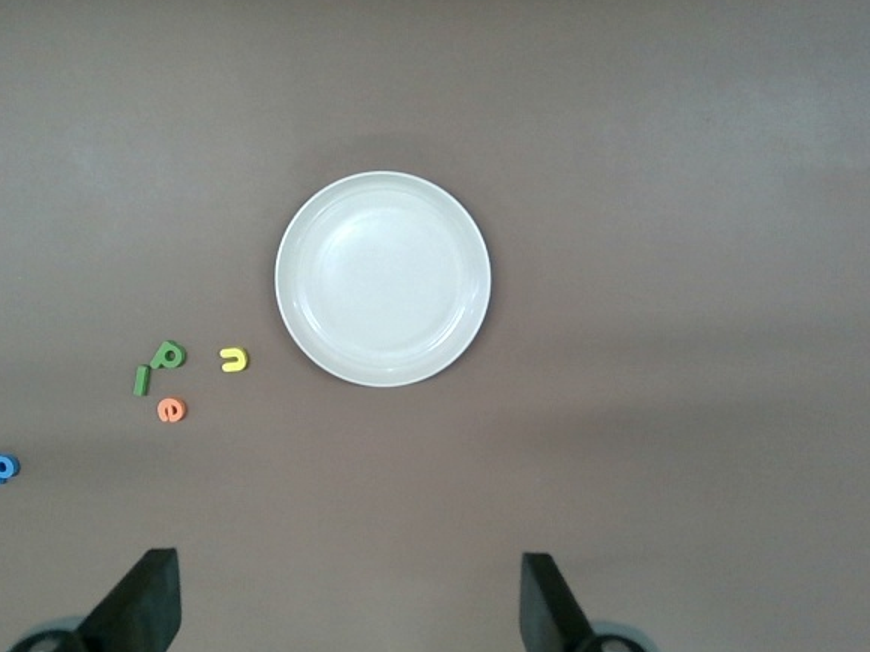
### to point at the plate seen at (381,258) how must the gripper move in left right and up down
Right 3 mm, up 105 mm

### Find the distance between the plate and the camera.
551 mm

